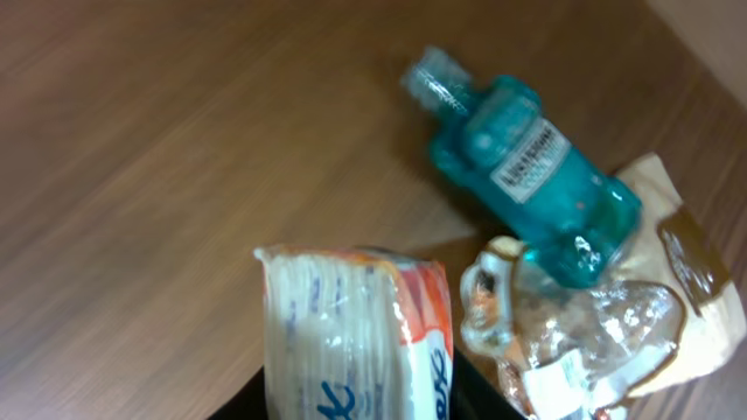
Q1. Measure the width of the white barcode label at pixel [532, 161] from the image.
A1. 2.6 centimeters

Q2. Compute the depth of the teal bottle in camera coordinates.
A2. 21.3 centimeters

